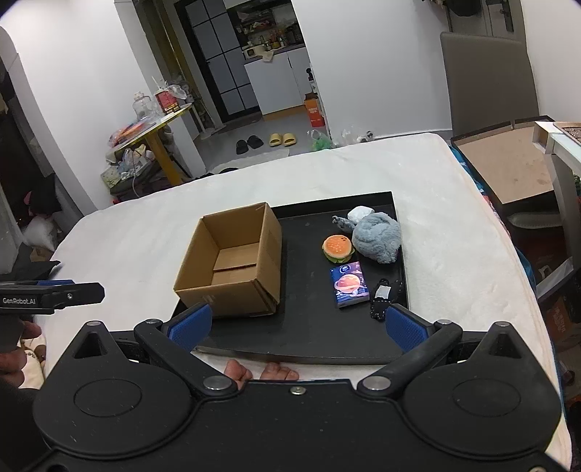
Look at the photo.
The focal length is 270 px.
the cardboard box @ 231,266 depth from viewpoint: 50 centimeters
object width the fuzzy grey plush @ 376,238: 8 centimeters
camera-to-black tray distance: 37 centimeters
